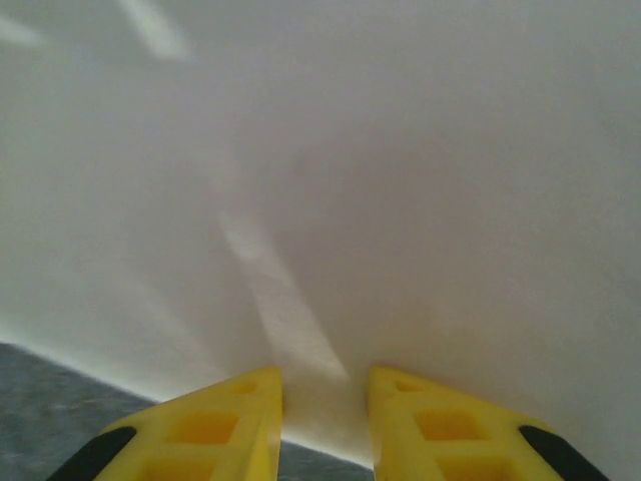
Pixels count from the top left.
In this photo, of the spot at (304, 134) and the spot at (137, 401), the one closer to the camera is the spot at (304, 134).
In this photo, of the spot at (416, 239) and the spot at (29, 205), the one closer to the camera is the spot at (416, 239).
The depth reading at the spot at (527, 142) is 8.2 cm.
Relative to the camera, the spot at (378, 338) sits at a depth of 9.8 cm.
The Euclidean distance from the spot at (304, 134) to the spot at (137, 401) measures 10.0 cm.
